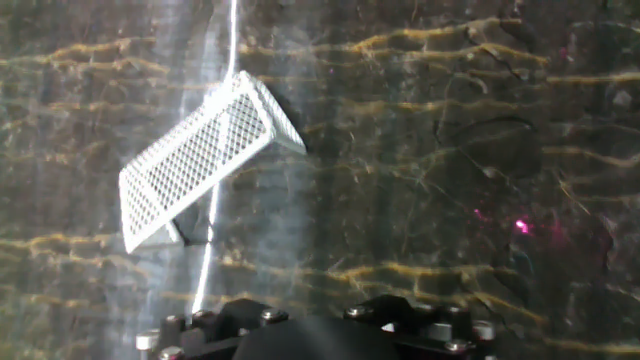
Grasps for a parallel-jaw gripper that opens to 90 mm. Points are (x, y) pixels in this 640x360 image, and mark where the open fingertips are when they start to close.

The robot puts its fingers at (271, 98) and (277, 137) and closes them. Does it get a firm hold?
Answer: No

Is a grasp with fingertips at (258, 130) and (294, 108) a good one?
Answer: Yes

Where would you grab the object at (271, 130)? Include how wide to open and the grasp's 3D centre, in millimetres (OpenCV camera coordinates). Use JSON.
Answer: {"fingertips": [[256, 129], [289, 102]], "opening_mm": 27, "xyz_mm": [-32, -37, 282]}

